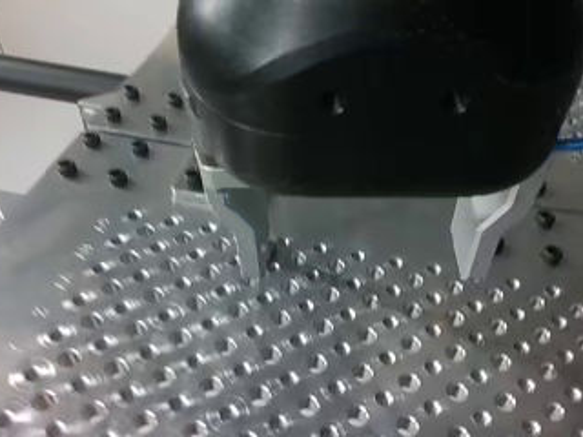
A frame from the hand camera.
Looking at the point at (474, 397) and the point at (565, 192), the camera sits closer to the point at (474, 397).
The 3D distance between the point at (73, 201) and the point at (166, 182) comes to 0.050 m.
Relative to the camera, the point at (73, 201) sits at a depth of 0.306 m.
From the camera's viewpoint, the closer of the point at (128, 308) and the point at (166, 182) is the point at (128, 308).
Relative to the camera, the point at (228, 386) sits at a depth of 0.226 m.
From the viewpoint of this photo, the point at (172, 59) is 0.436 m away.
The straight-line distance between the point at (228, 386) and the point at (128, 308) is 0.062 m.
